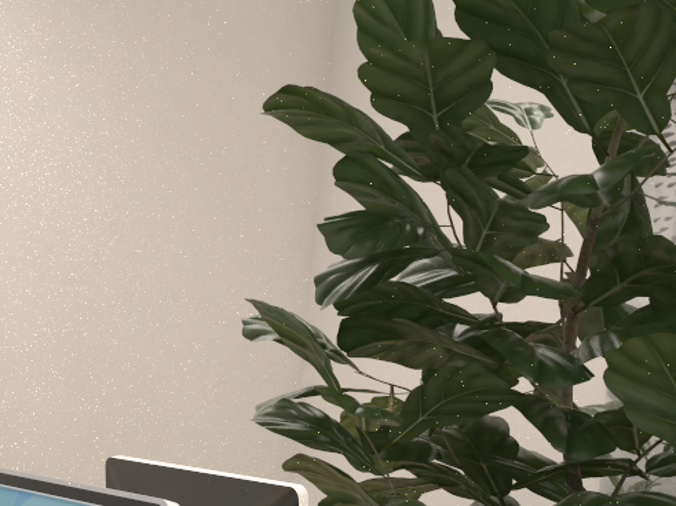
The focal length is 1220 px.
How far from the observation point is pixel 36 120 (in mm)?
3138

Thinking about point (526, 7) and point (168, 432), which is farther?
point (168, 432)

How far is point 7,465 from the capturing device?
305cm

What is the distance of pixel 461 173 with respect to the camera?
0.74 meters

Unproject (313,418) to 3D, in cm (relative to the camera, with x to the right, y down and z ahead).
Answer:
(-2, 10, 77)

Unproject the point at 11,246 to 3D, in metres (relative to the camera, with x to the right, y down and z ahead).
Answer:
(-0.84, -0.02, 3.07)

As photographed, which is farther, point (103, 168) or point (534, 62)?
point (103, 168)

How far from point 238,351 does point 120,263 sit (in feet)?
1.75

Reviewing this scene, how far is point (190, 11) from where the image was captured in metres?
3.56

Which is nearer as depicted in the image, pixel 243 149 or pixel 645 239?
pixel 645 239

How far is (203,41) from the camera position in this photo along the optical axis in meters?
3.60

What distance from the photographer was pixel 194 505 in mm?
2053

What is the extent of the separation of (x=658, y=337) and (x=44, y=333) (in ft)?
8.93

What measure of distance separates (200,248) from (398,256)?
2.81 metres

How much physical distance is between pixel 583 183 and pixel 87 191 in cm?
270

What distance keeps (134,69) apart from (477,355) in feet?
8.86

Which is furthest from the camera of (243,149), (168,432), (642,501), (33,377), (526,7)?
(243,149)

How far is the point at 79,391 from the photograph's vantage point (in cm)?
323

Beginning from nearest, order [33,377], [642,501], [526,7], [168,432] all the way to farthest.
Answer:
[642,501]
[526,7]
[33,377]
[168,432]

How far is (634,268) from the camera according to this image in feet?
2.54

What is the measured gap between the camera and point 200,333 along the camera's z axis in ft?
11.7

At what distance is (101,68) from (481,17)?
263cm

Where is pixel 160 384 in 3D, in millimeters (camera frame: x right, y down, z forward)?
(-507, 376, 3451)
